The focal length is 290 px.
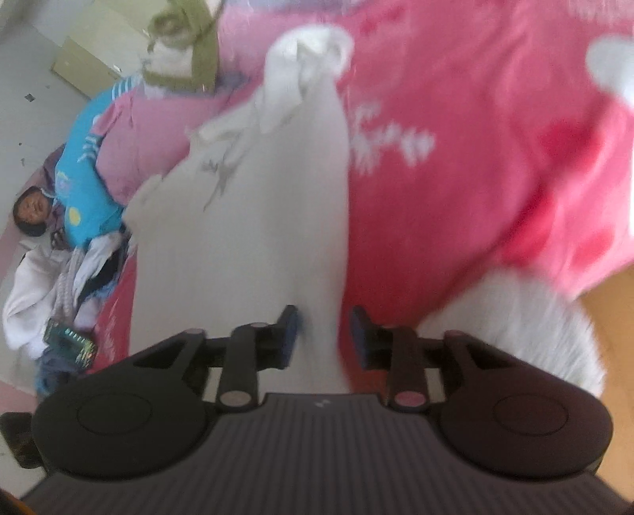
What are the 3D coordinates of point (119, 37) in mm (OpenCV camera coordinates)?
(-1552, -1614, 1391)

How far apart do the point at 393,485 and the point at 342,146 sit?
285 millimetres

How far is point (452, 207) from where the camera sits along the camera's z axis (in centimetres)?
18.8

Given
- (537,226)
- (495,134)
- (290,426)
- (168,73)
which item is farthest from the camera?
(168,73)

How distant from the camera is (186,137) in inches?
24.38

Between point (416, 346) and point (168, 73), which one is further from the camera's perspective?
point (168, 73)

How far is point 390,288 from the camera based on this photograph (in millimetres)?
189

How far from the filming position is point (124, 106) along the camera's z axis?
67.0cm

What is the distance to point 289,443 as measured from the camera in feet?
0.146

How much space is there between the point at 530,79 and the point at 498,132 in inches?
3.41

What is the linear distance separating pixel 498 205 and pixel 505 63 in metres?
0.190

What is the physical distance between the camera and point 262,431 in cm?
4.8

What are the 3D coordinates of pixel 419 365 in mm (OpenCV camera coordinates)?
(25, 31, 70)

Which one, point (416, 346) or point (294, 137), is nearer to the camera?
point (416, 346)

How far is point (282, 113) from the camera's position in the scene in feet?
1.185

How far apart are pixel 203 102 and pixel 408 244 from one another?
0.635 m

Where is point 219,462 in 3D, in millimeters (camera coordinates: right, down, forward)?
(-17, 36, 38)

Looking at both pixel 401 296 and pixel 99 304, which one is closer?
pixel 401 296

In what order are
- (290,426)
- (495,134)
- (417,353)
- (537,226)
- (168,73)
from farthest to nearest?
1. (168,73)
2. (495,134)
3. (537,226)
4. (417,353)
5. (290,426)

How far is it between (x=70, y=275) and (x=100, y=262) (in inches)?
4.93

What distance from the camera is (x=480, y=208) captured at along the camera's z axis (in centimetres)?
17.6

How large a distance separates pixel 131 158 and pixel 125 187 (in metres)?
0.088

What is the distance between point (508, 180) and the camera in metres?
0.173
